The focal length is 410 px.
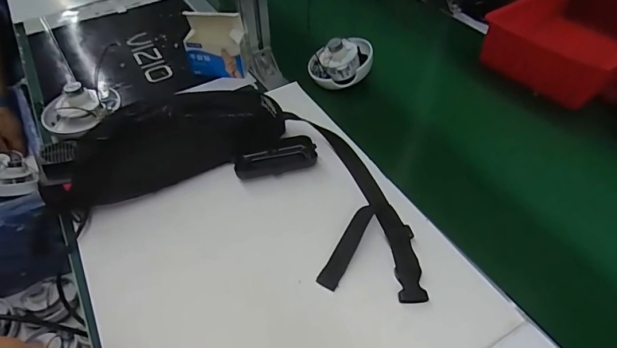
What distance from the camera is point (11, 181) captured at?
2.846ft

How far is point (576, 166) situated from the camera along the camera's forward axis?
0.686 m

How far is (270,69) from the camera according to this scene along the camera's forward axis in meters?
0.745

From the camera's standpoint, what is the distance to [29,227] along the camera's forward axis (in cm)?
76.6

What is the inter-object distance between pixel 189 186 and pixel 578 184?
2.069 feet

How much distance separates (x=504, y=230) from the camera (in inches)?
29.74

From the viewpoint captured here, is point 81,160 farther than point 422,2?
No

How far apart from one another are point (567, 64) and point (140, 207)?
2.163 feet

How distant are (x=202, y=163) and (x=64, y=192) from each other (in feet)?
0.570

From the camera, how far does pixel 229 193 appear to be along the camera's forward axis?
550mm

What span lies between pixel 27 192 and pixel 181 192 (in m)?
0.508

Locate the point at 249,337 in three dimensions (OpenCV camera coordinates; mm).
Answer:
(-61, 167, 423)

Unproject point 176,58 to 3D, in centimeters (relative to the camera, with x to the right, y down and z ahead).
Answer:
(-25.8, -22.6, 80.6)

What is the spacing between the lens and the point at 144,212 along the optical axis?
0.536 m

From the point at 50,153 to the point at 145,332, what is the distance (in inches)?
10.69

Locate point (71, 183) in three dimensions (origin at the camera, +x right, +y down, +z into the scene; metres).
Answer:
(-0.303, 0.012, 0.527)

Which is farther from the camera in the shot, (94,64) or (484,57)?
(94,64)

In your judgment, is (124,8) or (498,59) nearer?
(498,59)

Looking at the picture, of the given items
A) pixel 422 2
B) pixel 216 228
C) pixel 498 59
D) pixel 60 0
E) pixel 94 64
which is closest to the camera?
pixel 216 228

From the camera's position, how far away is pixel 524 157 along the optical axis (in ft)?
2.339

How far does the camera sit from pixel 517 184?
730mm

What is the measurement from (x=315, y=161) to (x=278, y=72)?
0.245m

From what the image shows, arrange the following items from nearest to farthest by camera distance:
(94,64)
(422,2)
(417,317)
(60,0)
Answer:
(417,317)
(94,64)
(422,2)
(60,0)
